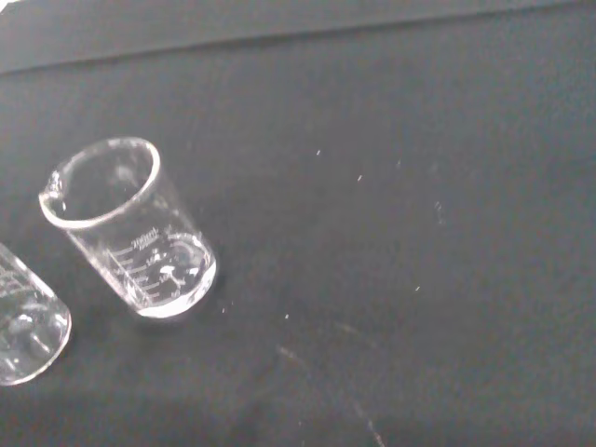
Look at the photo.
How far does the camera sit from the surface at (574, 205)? roughly 14 inches
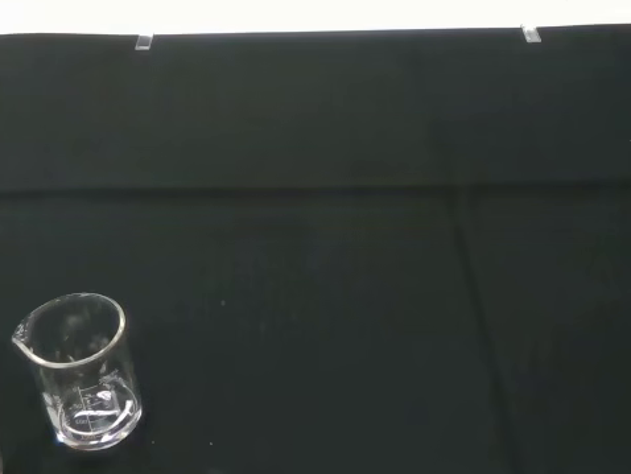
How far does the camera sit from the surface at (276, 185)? roughly 32 inches
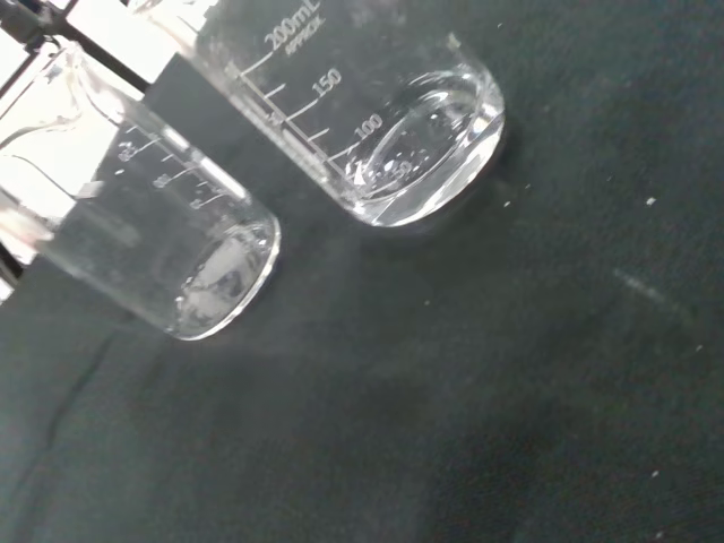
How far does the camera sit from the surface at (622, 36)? roughly 8 inches
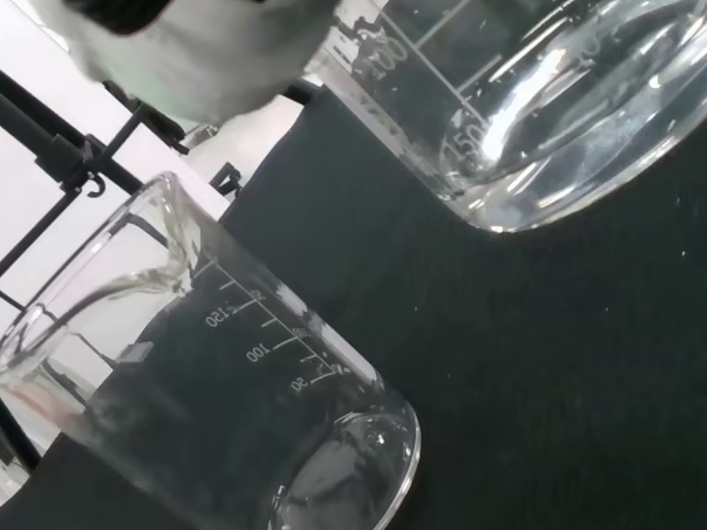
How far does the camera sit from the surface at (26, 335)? roughly 8 inches
